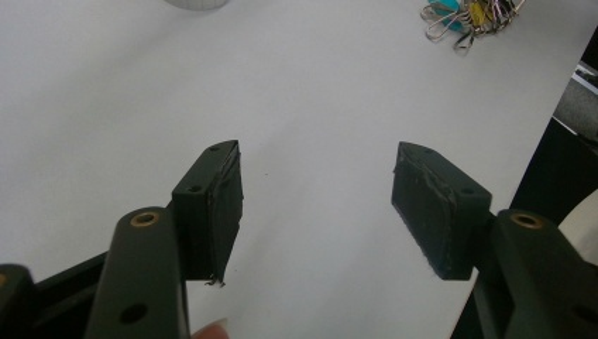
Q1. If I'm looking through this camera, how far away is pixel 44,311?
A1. 6.2 centimetres

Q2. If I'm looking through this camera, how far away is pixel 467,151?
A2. 22.3 centimetres

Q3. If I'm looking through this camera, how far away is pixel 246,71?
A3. 20.9 centimetres

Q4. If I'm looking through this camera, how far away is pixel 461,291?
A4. 18.2 centimetres

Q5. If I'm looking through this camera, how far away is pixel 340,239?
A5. 17.8 centimetres

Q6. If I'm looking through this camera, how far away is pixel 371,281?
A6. 17.3 centimetres

